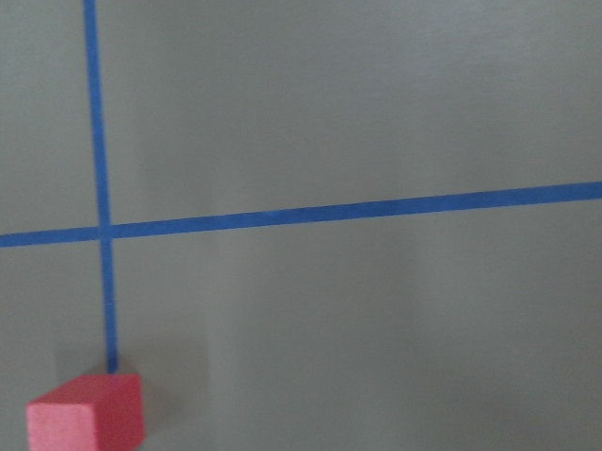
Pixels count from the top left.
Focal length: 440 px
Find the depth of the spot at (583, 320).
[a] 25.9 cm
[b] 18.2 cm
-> [a]
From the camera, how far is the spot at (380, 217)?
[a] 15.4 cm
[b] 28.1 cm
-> [b]
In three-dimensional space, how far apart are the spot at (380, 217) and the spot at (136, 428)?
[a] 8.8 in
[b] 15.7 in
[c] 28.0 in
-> [a]
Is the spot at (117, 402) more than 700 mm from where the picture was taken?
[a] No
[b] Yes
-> [a]
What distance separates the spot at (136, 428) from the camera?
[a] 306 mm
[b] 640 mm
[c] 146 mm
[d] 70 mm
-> [a]
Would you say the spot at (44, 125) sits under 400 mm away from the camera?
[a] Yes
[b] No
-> [a]
